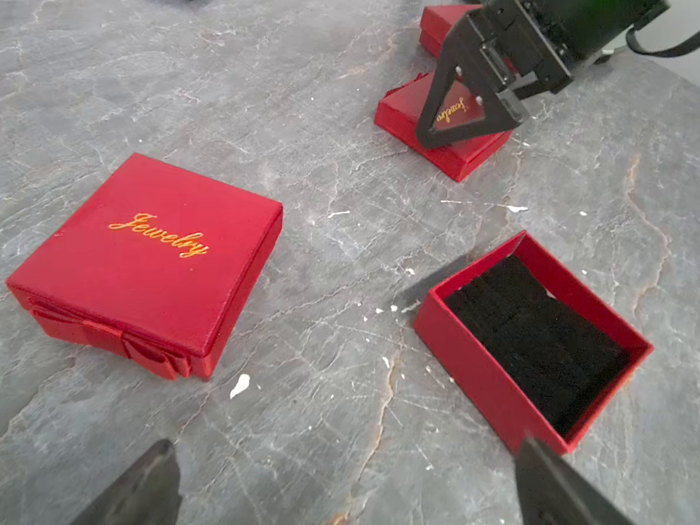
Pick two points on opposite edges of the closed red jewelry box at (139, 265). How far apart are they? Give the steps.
Real size ≈ 9.1 cm
Edges: (109, 350), (176, 166)
Apparent size = sqrt((176 - 109)^2 + (350 - 166)^2) = 196 px
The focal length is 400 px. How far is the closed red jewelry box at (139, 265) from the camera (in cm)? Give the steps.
Distance = focal length * real size / apparent size = 400 * 9.1 / 196 = 18.6 cm
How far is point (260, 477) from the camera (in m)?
0.162
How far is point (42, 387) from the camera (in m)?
0.169
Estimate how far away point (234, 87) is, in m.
0.327
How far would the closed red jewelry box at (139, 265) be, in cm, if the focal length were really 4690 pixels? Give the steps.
Distance = focal length * real size / apparent size = 4690 * 9.1 / 196 = 217.8 cm
